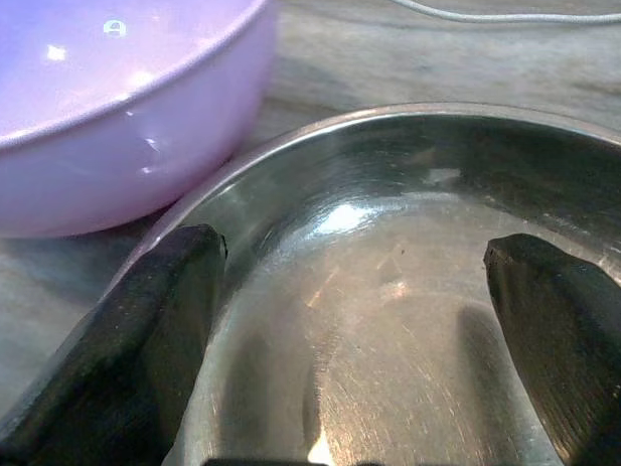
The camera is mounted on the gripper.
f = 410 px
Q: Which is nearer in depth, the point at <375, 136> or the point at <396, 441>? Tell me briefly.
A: Should be the point at <396, 441>.
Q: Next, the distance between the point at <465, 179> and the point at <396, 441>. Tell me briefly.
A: ~3 inches
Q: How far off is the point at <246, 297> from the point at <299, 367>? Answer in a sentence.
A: I'd say 1 inch.
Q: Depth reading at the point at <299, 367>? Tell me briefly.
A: Estimated at 4 inches.
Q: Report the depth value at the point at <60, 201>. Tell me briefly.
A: 4 inches or so.
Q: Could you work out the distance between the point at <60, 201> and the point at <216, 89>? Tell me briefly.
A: approx 2 inches
